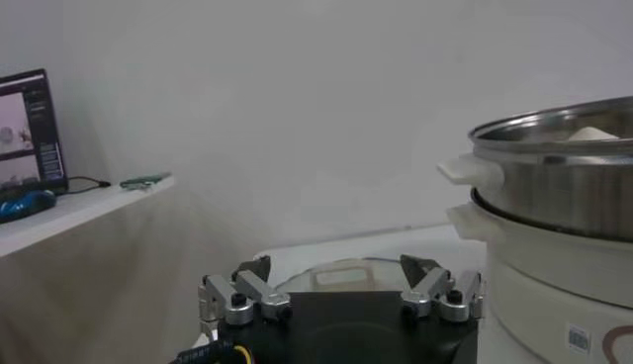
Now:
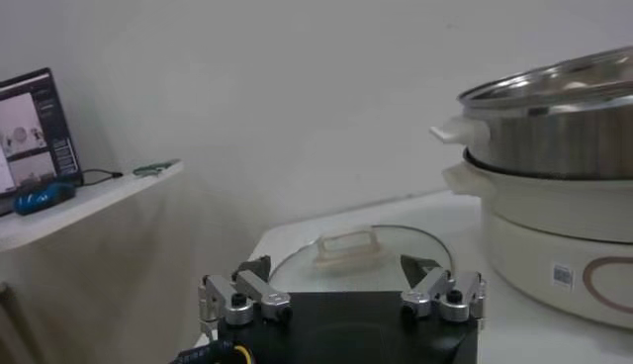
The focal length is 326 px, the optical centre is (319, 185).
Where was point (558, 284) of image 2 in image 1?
[573, 348]
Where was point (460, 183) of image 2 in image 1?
[467, 225]
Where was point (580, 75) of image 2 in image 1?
[595, 120]
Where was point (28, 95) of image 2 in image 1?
[19, 95]
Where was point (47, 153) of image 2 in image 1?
[33, 157]
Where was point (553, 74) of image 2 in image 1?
[566, 116]
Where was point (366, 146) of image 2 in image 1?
[366, 173]
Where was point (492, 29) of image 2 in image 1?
[500, 65]
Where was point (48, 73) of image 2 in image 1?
[43, 74]
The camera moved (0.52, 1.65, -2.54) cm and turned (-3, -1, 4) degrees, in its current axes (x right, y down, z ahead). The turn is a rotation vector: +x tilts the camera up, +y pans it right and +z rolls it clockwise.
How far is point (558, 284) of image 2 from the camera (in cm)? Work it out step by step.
Same point in image 1: (573, 348)
Lens distortion: small
With the camera's turn undone = (573, 348) rotated by (3, 1, -4) degrees = (586, 311)
Parallax in x = 586 - 558 = 28 px
Pixels from centre = 586 - 319 = 267 px
Depth = (focal length · move right - pixels from centre · move ahead) / parallax = (326 · 0.52 - 267 · (-2.54)) / 28 = (169.52 - (-678.18)) / 28 = 847.7 / 28 = 30.3 cm
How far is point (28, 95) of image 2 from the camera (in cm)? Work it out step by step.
Same point in image 1: (19, 95)
Lens distortion: small
With the camera's turn undone = (19, 95) rotated by (3, 1, -4) degrees = (19, 99)
Parallax in x = 19 - 28 = -9 px, too small to triangulate
Depth by eye ≈ 69.5 cm
